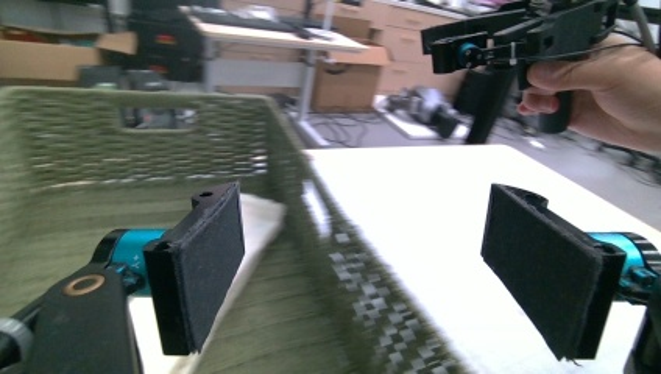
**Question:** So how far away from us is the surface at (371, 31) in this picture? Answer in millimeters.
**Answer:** 2803 millimeters.

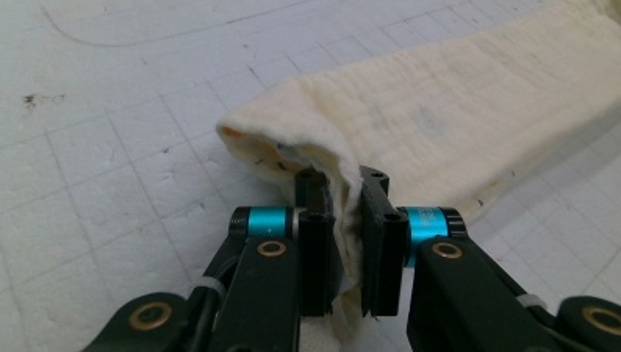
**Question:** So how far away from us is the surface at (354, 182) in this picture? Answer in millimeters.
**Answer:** 87 millimeters.

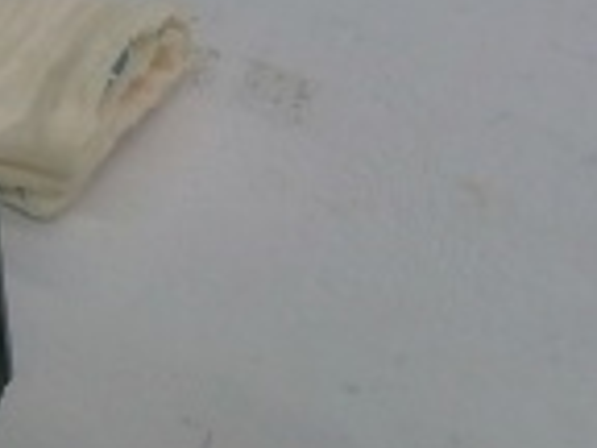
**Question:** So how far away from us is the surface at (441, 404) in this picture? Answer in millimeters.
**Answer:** 188 millimeters.

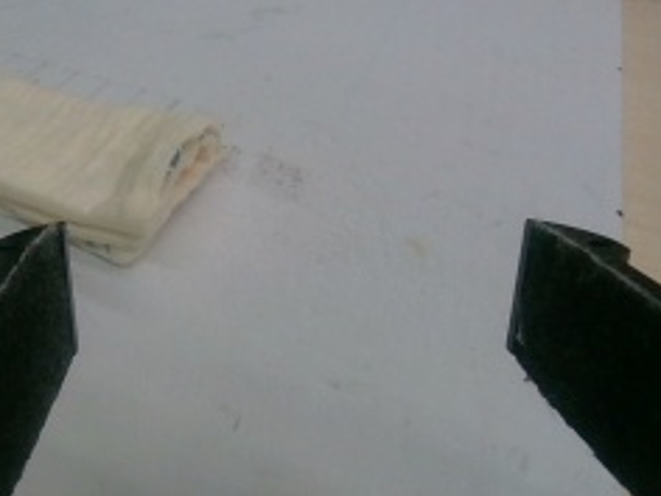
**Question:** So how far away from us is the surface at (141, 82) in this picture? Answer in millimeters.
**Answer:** 290 millimeters.

